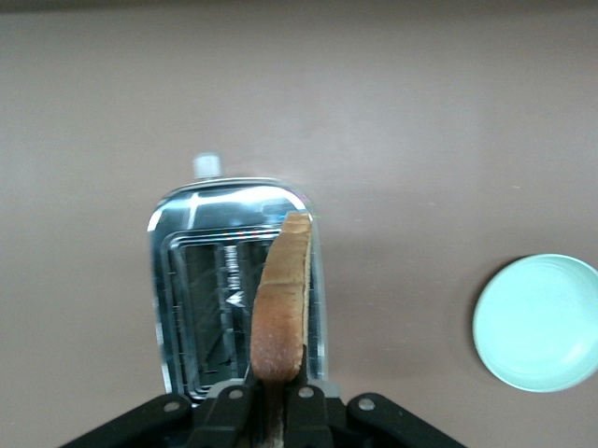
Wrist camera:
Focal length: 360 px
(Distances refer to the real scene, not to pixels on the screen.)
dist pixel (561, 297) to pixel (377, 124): 35.9 cm
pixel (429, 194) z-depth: 50.5 cm
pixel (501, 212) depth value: 50.8 cm
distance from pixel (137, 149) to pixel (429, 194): 40.9 cm
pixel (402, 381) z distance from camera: 53.0 cm
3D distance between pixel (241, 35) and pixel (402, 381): 53.7 cm
